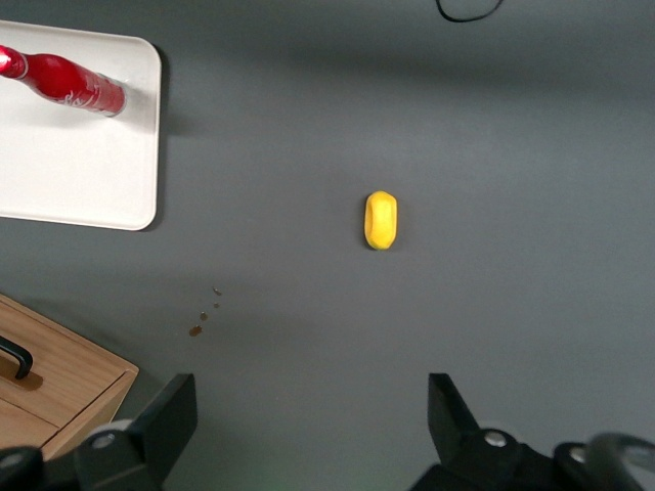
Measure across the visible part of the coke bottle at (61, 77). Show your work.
True span ≈ 4.8 cm
Endpoints: (55, 101), (67, 60)
Span in the image = √((67 - 55)² + (101 - 60)²) = 43 px
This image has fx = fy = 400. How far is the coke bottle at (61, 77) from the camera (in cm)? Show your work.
Depth = focal length × true span / span in the image = 400 × 4.8 / 43 = 44.7 cm
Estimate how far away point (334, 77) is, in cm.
55.4
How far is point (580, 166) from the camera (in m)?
0.58
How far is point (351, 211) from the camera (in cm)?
58.7
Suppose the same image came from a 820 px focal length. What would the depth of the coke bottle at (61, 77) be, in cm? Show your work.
Depth = focal length × true span / span in the image = 820 × 4.8 / 43 = 91.5 cm
